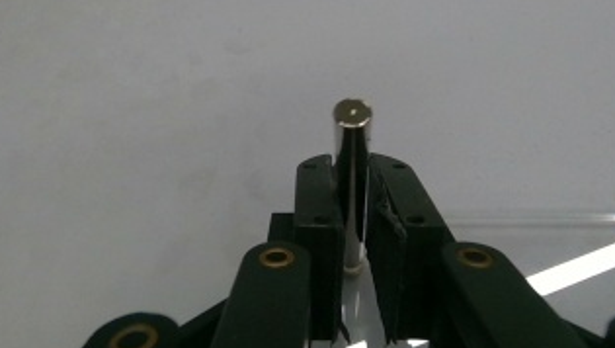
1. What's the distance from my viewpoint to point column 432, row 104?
The depth is 15.5 centimeters.
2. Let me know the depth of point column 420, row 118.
I'd say 15.2 centimeters.
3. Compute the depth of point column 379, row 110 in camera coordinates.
15.6 centimeters.
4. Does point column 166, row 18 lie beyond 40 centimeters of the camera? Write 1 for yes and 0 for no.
0
